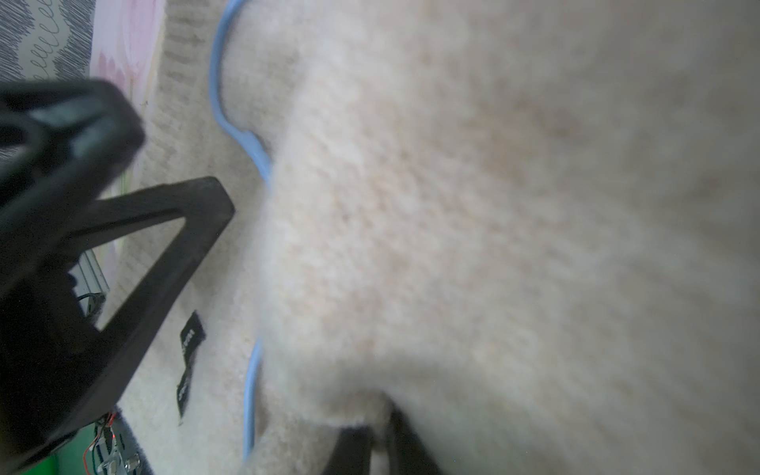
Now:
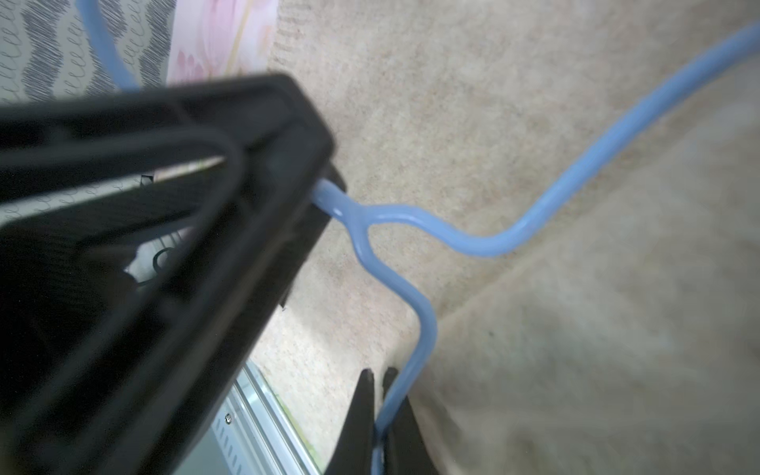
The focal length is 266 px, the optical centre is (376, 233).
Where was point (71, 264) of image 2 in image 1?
moved
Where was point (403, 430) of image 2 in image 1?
on the gripper
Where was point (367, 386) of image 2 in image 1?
on the gripper
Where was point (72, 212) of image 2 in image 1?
moved
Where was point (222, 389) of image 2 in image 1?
moved
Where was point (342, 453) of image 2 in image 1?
on the gripper
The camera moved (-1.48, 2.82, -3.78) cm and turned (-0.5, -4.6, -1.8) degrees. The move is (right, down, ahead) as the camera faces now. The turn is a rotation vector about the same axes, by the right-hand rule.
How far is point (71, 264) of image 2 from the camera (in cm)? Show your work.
Match in image 1: it moved, so can't triangulate
Estimated depth ≈ 6.2 cm
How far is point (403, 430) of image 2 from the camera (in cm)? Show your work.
Match in image 1: it moves with the camera, so can't triangulate
Estimated depth ≈ 6.6 cm
